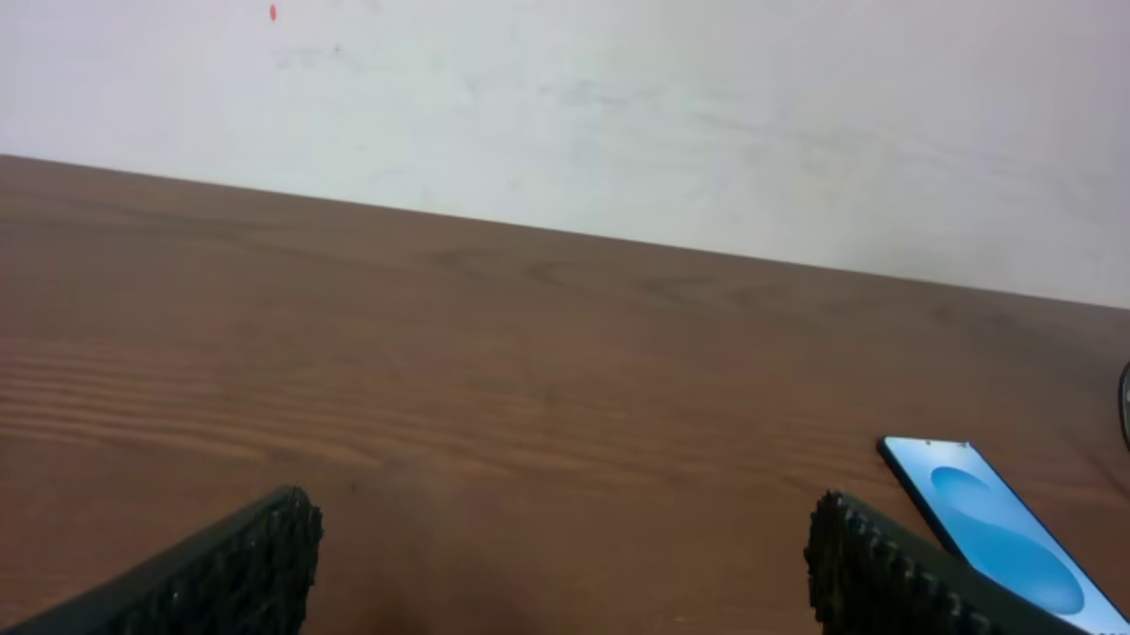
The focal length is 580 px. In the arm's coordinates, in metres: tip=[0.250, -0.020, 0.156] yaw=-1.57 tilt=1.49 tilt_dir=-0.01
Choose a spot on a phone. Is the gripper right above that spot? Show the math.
Phone: pixel (991, 531)
Spot straight below the gripper: below the picture
Gap right in the picture ≈ 0.287 m
Gap up in the picture ≈ 0.164 m
Picture right, in the arm's axes = (cos(yaw), sin(yaw)) = (cos(-1.57), sin(-1.57)) = (0.001, -1.000)
Picture up, in the arm's axes = (-sin(yaw), cos(yaw)) = (1.000, 0.001)
Move = gap right × picture right + gap up × picture up = 0.287 × (0.001, -1.000) + 0.164 × (1.000, 0.001) = (0.164, -0.287) m
Goal = tip + move = (0.250, -0.020) + (0.164, -0.287) = (0.414, -0.307) m
Length of the move = √(0.164² + (-0.287)²) = 0.331 m
Lined up (within 0.02 m)? 0.331 ≥ 0.02, so no
